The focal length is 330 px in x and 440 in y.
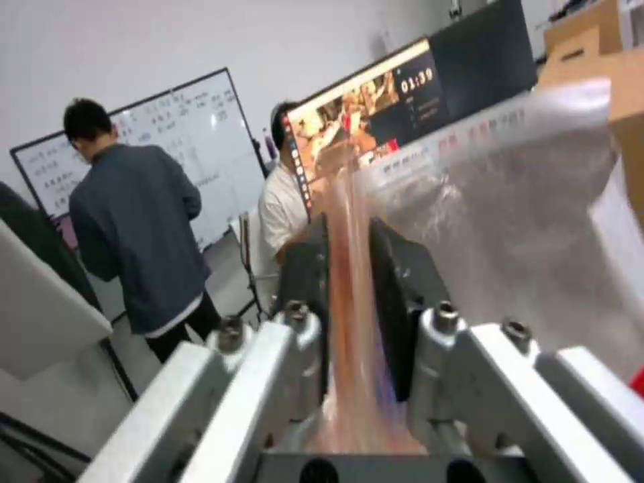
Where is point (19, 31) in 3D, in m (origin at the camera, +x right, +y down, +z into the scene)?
(-1.995, -1.046, 2.151)

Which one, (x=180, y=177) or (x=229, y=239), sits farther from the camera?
(x=229, y=239)

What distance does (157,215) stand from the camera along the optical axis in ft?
5.415

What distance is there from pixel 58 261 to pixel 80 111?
2.072ft

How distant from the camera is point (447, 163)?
336 mm

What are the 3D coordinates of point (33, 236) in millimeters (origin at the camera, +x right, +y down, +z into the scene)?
(-1067, -16, 1203)

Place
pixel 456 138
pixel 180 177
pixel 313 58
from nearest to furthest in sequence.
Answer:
pixel 456 138 → pixel 180 177 → pixel 313 58

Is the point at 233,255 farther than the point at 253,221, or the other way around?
the point at 233,255

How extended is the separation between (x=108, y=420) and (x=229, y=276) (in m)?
1.170

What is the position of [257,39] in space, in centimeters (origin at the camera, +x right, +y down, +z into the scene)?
(-64.7, -154.3, 331.0)

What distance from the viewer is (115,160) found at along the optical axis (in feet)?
5.232

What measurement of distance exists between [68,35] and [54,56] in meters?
0.160

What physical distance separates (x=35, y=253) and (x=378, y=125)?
1318 millimetres

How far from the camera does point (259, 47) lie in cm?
331.8

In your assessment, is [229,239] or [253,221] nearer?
[253,221]

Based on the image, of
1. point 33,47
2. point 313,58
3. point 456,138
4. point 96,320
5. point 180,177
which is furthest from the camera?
point 313,58

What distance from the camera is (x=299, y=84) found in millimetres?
3647

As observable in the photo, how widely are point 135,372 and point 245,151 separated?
1.643 metres

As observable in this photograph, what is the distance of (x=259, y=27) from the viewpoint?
332.2 centimetres

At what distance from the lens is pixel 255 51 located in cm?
330.0

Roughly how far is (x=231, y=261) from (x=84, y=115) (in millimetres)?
1496

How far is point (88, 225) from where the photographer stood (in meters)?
1.538

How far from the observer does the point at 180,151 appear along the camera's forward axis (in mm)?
2652
